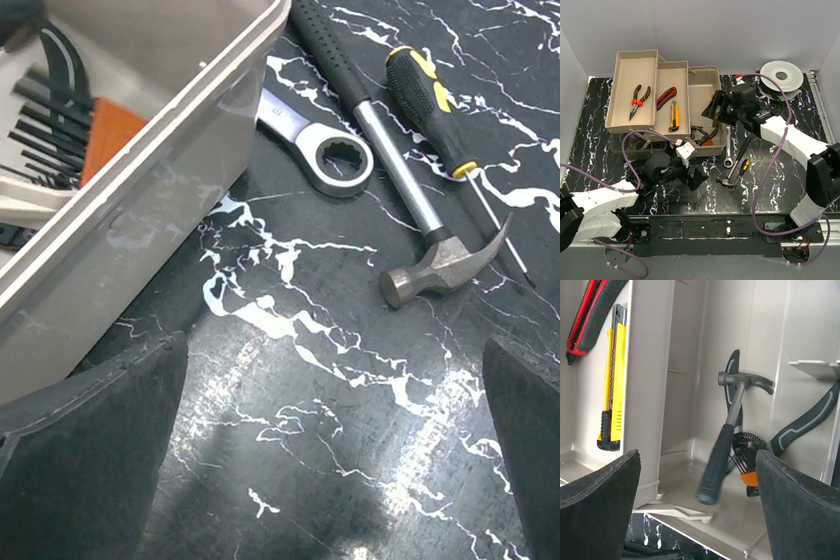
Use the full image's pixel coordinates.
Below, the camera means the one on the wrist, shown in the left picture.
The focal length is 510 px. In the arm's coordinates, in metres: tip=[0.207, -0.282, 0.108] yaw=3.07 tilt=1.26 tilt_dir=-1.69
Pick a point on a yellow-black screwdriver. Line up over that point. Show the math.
Yellow-black screwdriver: pixel (433, 110)
Spot straight below the gripper: (304, 397)
Error right in the image ~ 0.068 m
Error up in the image ~ 0.160 m
Image right, in the arm's axes = (cos(yaw), sin(yaw)) = (cos(3.07), sin(3.07)) = (-0.997, 0.072)
Image up, in the arm's axes = (-sin(yaw), cos(yaw)) = (-0.072, -0.997)
Move = error right * image right + error up * image up = 0.068 * (-0.997, 0.072) + 0.160 * (-0.072, -0.997) = (-0.079, -0.155) m
Target = tip + move = (0.207, -0.282) + (-0.079, -0.155) = (0.128, -0.437) m
Distance to move = sqrt((-0.079)**2 + (-0.155)**2) = 0.174 m
Lined up before moving (within 0.02 m)? 0.174 >= 0.02, so no
